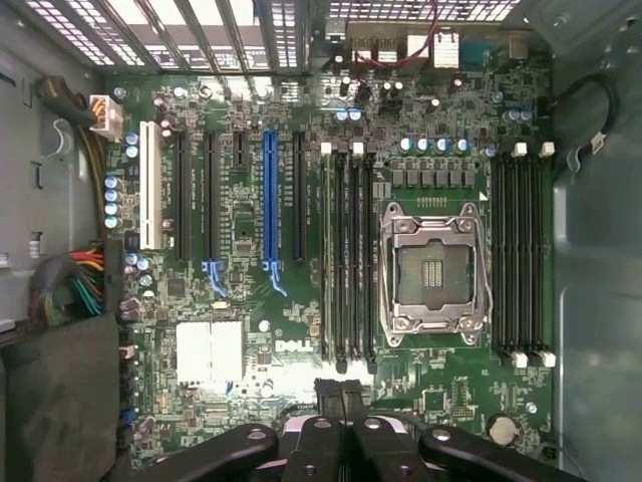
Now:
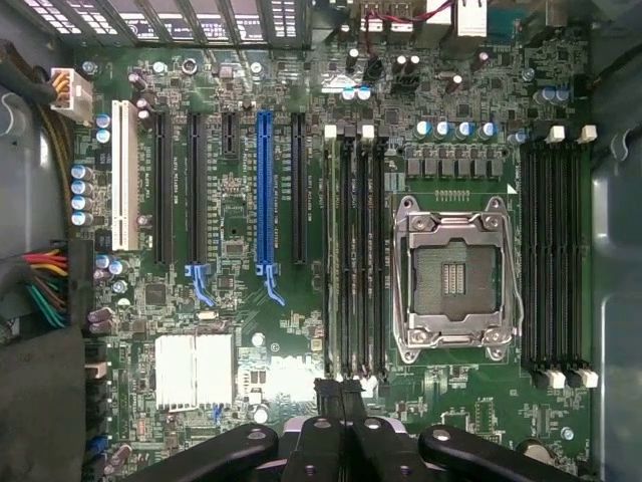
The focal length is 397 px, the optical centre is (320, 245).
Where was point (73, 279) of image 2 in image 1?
[108, 274]
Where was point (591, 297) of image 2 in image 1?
[552, 290]
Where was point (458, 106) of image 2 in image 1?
[437, 125]
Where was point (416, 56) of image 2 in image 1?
[400, 82]
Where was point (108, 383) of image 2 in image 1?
[135, 363]
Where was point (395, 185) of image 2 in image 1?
[382, 193]
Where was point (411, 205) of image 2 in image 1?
[396, 210]
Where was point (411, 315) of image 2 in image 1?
[396, 305]
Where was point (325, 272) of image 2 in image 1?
[322, 268]
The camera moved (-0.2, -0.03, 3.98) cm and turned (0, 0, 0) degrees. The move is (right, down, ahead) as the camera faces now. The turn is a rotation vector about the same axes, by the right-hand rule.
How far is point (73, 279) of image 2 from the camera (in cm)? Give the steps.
Match in image 1: (108, 274)
Lens distortion: small
Without the rotation = (108, 274) rotated by (0, 0, 0) degrees = (108, 274)
Parallax in x = 108 - 73 = 35 px
Pixels from centre = 108 - 320 = -212 px
Depth = (focal length · move right - pixels from centre · move ahead) / parallax = (397 · (-0.2) - (-212) · 3.98) / 35 = (-79.4 - (-843.76)) / 35 = 764.36 / 35 = 21.8 cm
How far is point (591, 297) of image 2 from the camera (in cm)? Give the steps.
Match in image 1: (552, 290)
Lens distortion: small
Without the rotation = (552, 290) rotated by (0, 0, 0) degrees = (552, 290)
Parallax in x = 552 - 591 = -39 px
Pixels from centre = 552 - 320 = 232 px
Depth = (focal length · move right - pixels from centre · move ahead) / parallax = (397 · (-0.2) - 232 · 3.98) / (-39) = (-79.4 - 923.36) / (-39) = -1002.76 / (-39) = 25.7 cm
